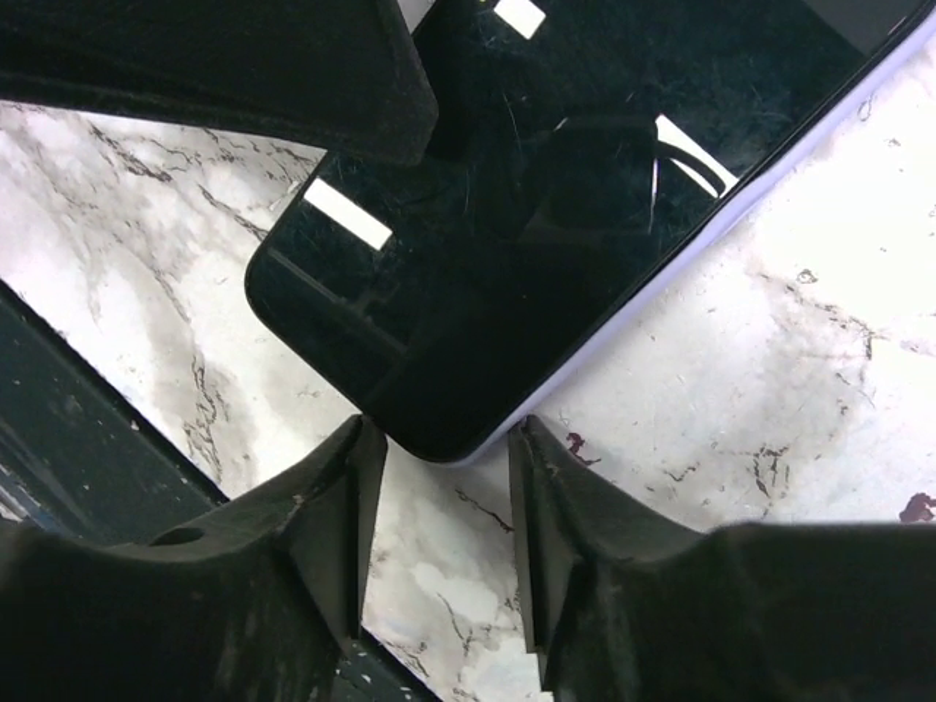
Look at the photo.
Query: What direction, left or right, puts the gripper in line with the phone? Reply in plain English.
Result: Should be right.
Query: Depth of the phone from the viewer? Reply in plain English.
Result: Depth: 122 millimetres.
